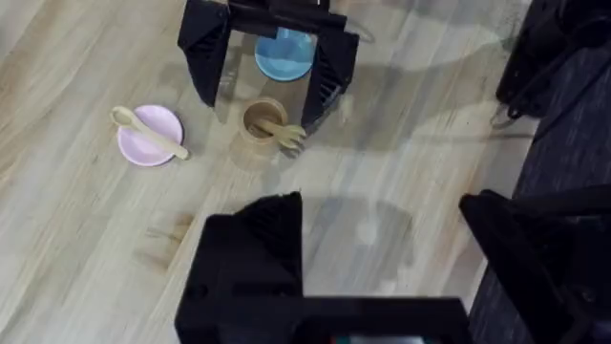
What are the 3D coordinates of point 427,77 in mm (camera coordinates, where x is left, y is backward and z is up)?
(-171, -476, 134)

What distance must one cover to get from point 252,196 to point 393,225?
0.601ft

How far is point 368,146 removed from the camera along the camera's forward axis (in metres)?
0.458

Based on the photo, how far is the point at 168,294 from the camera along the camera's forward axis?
1.361 ft

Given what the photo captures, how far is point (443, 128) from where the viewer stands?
46.6cm

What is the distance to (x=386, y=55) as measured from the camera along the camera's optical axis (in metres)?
0.478

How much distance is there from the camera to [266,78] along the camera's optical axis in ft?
1.526

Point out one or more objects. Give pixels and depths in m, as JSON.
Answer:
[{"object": "light-blue plate", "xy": [284, 55], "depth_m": 0.467}, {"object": "pink plate", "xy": [134, 144], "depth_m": 0.438}, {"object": "spoon", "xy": [149, 133], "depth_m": 0.434}]

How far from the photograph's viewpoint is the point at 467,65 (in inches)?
18.97

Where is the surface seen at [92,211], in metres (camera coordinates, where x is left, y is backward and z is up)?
(0.259, -0.427, -0.044)

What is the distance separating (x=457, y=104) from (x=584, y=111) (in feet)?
3.625

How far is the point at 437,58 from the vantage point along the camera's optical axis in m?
0.481

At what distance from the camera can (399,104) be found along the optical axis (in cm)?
46.9

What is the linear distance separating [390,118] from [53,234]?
0.446 meters

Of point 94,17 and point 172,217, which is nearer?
point 172,217

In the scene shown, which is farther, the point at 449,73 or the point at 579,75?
the point at 579,75

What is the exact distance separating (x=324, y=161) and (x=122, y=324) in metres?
0.310

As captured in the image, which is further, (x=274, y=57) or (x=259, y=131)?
(x=274, y=57)
